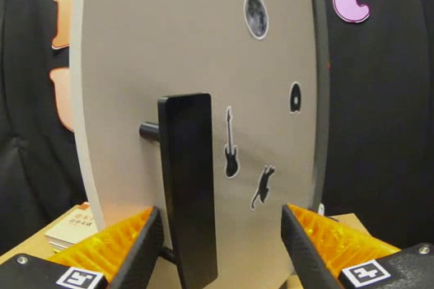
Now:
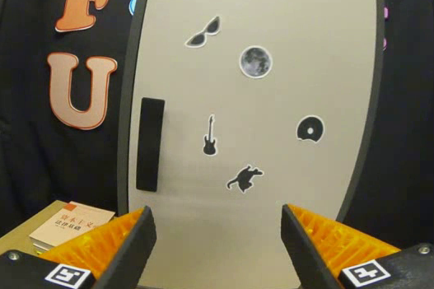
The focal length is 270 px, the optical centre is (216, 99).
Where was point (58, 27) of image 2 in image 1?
[54, 45]
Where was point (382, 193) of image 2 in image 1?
[417, 170]
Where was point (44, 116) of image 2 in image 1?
[55, 128]
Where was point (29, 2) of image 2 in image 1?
[25, 24]
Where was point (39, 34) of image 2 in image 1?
[39, 54]
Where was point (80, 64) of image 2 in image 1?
hidden
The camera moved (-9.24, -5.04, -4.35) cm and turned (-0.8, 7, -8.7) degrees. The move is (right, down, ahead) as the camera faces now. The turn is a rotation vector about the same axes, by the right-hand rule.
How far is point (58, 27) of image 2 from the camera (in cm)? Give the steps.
In image 1: (54, 45)
Lens distortion: too large to triangulate
Depth by eye ≈ 85.3 cm
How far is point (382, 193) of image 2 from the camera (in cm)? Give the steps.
In image 1: (417, 170)
Lens distortion: too large to triangulate
Depth by eye ≈ 93.9 cm
